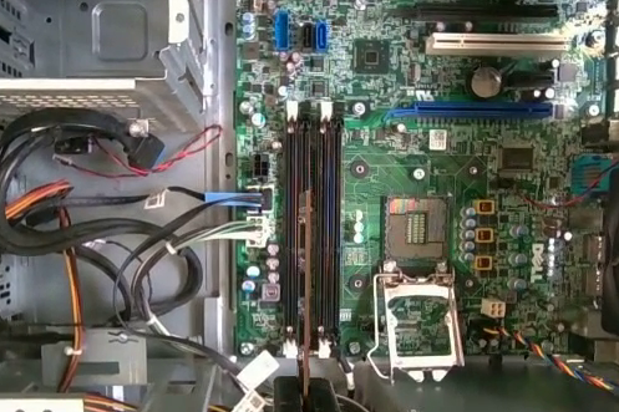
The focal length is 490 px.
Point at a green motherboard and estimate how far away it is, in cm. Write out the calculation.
Pixel: (452, 189)
Opposite edges: (238, 168), (604, 168)
Size in the image = 604 − 238 = 366 px
True size ≈ 23.2 cm
Distance from the camera = focal length × true size ÷ size in the image = 490 × 23.2 ÷ 366 = 31.1 cm
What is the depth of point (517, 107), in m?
0.311
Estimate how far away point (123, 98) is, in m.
0.213
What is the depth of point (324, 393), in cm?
14.5
